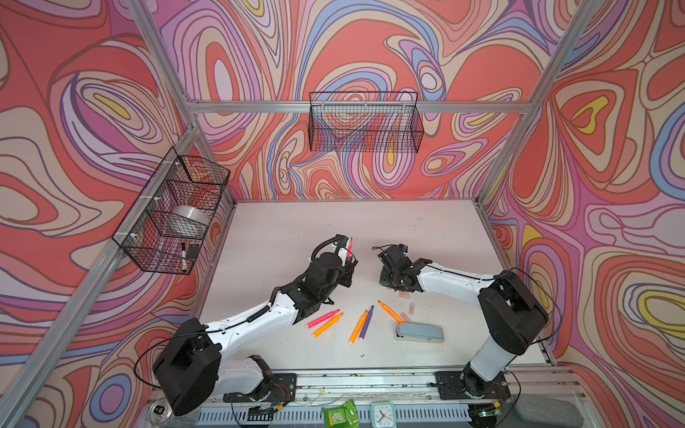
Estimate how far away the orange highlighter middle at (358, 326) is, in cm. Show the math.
Edge pixels: (350, 343), (366, 310)
Real size ≈ 12.0 cm
Size in the image = sqrt((366 - 350)^2 + (343 - 310)^2) = 37 px
Focal length ≈ 260 px
Depth = focal length * real size / size in the image = 260 * 12.0 / 37 = 84.3 cm
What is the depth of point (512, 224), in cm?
106.4
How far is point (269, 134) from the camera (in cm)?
103.3
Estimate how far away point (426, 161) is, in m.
1.139
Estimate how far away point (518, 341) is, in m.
0.459
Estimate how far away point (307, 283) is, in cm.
63.0
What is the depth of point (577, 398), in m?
0.734
